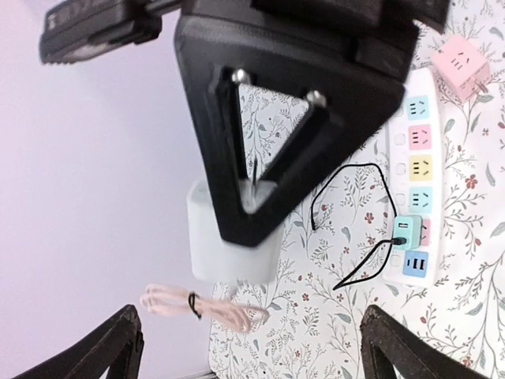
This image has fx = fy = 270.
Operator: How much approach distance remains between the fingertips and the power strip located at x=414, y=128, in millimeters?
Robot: ~256mm
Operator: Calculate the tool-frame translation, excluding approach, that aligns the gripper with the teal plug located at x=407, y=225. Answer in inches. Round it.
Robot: right by 7in, down by 3in
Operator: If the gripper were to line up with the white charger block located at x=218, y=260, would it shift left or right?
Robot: left
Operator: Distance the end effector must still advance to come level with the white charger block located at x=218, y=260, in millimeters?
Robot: ~27mm
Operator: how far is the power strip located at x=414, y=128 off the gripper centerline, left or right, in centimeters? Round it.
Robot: right by 22cm
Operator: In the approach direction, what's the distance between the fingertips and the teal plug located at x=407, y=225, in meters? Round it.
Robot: ~0.17m
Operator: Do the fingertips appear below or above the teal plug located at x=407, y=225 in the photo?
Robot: below
